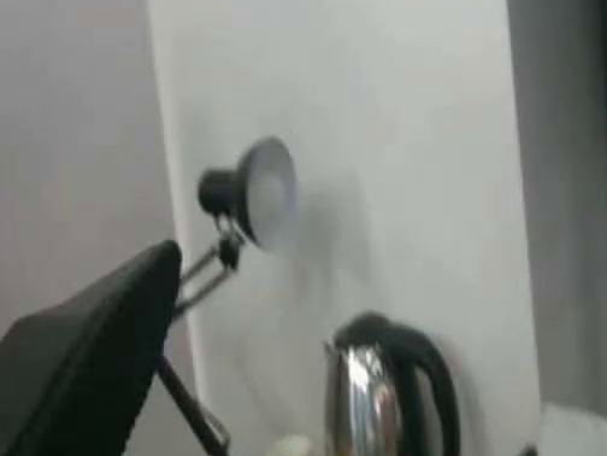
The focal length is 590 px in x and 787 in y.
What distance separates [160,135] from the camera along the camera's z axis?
132.0 cm

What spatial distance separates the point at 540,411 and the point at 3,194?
3.374 feet

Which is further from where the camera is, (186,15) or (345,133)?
(186,15)

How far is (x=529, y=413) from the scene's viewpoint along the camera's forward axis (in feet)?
2.49

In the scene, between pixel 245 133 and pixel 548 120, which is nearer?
pixel 548 120

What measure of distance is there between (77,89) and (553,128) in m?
0.94

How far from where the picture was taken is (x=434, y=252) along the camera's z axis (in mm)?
837

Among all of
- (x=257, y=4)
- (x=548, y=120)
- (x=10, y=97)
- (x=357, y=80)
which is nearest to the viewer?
(x=548, y=120)

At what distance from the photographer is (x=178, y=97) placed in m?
1.28

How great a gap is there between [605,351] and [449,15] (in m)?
0.44

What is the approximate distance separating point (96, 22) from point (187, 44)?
19.6 centimetres

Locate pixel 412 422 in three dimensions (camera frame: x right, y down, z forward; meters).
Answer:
(0.154, 0.203, 0.812)

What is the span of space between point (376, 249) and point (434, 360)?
7.37 inches

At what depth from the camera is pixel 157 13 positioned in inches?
50.87

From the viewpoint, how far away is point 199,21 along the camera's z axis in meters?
1.19

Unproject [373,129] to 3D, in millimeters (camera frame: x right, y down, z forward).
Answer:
(110, -113, 889)

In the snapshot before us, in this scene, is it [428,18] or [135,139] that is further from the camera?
[135,139]

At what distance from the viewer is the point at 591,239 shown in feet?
2.64

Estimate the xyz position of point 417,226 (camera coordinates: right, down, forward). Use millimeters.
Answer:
(170, -2, 852)

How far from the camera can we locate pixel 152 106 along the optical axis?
1.31m

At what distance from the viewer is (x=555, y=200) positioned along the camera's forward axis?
0.76 meters

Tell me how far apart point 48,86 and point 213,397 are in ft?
1.97

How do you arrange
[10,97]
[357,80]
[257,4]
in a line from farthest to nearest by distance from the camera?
[10,97], [257,4], [357,80]
